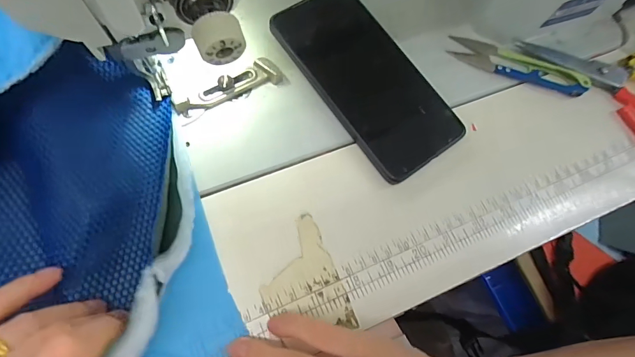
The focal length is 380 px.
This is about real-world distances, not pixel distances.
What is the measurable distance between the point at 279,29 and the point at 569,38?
25.5 cm

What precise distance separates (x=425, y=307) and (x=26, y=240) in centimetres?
69.0

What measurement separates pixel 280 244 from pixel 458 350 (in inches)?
22.49

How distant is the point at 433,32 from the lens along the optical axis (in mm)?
320

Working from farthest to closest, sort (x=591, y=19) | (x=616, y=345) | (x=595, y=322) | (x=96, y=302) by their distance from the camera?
(x=595, y=322) → (x=591, y=19) → (x=616, y=345) → (x=96, y=302)

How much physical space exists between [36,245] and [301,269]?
0.531 ft

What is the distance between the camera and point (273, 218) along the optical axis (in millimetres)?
262

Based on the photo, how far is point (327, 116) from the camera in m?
0.287

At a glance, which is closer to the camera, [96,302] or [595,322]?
[96,302]

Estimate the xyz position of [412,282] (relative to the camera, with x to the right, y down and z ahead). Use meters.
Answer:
(0.138, 0.151, 0.548)

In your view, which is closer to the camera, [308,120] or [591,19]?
[308,120]

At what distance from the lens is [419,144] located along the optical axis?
0.279 m

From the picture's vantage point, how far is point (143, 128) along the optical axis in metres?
0.261

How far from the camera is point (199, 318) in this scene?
236mm

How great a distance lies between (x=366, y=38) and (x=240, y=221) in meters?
0.172

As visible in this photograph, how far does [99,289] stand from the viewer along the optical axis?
0.748ft

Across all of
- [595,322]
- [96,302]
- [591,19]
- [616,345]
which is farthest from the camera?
[595,322]

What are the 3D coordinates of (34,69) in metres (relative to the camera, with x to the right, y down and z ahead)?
(-0.156, -0.060, 0.207)

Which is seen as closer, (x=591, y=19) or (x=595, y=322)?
(x=591, y=19)

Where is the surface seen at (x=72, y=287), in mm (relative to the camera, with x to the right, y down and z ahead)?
(-144, 64, 222)

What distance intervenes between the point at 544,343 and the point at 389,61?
44.3 centimetres

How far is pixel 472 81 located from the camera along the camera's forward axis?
1.007 ft

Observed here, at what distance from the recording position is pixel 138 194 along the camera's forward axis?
24.6 cm
